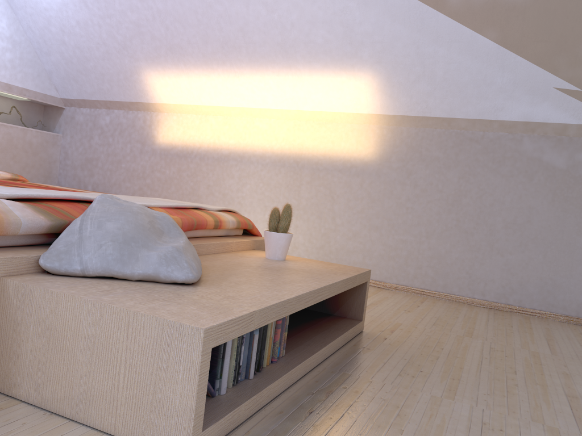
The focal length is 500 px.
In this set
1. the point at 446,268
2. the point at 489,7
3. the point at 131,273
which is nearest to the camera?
the point at 131,273

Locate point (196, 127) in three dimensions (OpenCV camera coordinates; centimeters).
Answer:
(-85, -81, 452)

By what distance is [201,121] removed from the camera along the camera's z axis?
14.8 feet

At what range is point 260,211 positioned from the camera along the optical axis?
14.0 feet

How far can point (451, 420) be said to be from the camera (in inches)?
60.1

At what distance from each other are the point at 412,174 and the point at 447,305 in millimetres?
994

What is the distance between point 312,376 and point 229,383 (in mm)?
426

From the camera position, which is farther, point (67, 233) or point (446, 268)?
point (446, 268)

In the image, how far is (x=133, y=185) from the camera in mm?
4793

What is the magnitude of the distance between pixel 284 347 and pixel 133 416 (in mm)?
683

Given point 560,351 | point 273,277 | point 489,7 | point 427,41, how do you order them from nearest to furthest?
point 273,277 < point 560,351 < point 489,7 < point 427,41

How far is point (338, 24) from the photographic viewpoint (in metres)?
3.44

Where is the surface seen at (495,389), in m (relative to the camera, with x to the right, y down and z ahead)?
(0.76, 0.63, 1.86)

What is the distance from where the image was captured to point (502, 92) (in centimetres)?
334

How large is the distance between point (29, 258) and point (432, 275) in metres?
2.92

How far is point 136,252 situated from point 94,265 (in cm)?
13

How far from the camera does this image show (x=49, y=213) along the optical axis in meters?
1.59

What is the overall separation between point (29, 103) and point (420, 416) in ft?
16.4

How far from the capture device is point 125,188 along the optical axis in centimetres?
483

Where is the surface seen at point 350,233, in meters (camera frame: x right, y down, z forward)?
(0.47, 0.12, 3.95)

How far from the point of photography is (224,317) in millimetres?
1215

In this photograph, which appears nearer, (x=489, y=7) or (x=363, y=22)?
(x=489, y=7)

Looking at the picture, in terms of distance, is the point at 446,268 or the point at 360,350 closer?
the point at 360,350
